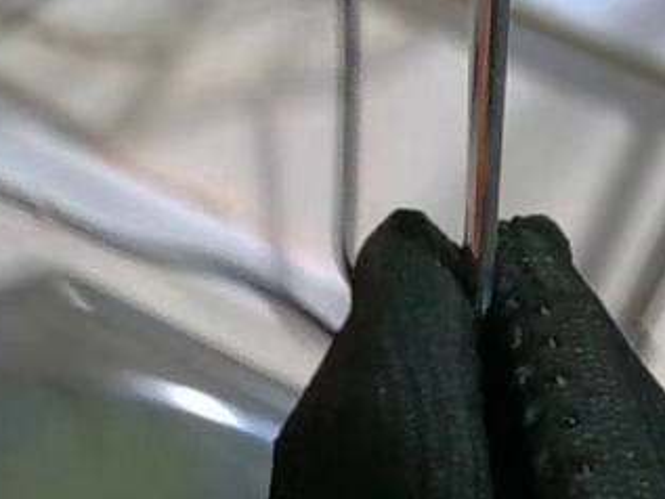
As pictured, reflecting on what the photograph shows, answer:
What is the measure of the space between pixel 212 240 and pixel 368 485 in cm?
42.6

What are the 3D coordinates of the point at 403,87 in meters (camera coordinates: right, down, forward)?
(0.038, -0.086, 0.439)

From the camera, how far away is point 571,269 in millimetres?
81

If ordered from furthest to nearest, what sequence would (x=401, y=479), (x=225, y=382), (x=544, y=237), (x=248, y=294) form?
1. (x=248, y=294)
2. (x=225, y=382)
3. (x=544, y=237)
4. (x=401, y=479)

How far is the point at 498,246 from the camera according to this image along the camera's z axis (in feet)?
0.265

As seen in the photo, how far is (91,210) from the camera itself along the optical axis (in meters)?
0.485

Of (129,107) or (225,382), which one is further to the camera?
(129,107)

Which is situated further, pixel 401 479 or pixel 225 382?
pixel 225 382

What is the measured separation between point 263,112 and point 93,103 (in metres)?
0.103

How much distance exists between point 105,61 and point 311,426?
1.483 ft

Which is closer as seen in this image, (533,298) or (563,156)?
(533,298)

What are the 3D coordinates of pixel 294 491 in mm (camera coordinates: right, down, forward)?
(-3, 18, 63)

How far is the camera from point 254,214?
1.578ft

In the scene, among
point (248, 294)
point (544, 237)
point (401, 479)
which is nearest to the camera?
point (401, 479)

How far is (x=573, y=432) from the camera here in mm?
62

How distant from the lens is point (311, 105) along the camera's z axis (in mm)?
458

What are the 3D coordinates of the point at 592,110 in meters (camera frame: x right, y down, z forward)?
(0.133, -0.071, 0.416)

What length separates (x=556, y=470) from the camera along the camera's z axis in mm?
61

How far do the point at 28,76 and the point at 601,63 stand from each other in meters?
0.326

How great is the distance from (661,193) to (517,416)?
383mm

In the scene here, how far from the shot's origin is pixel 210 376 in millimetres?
389

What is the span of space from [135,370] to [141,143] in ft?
0.541

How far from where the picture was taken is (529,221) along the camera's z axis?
0.286ft
